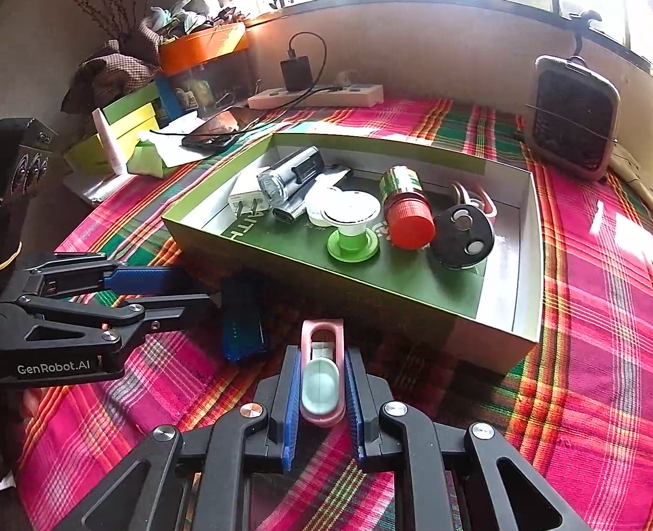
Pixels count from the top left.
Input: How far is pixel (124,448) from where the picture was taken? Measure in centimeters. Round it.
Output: 11 centimeters or so.
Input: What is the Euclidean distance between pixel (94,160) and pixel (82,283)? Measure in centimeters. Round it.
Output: About 57 centimeters apart.
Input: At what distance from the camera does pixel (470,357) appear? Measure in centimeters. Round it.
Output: The depth is 12 centimeters.
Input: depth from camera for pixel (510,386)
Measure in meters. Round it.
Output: The camera is 0.11 meters from pixel (510,386).
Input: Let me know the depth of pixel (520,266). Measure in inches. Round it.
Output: I'd say 6 inches.
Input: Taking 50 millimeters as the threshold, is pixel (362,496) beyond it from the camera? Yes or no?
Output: yes
